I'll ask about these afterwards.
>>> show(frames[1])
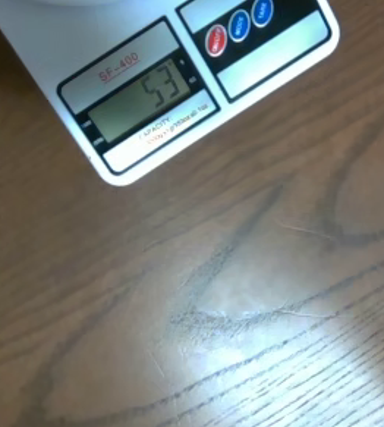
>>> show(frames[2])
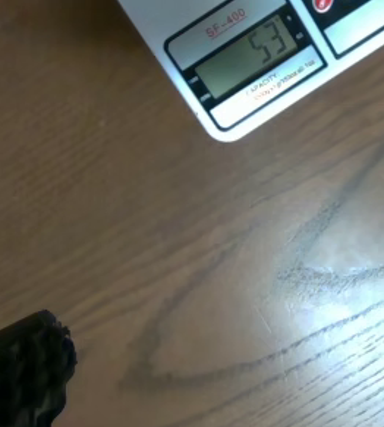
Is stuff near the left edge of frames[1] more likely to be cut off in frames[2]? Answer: no
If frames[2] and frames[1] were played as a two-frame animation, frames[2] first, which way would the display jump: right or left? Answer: left
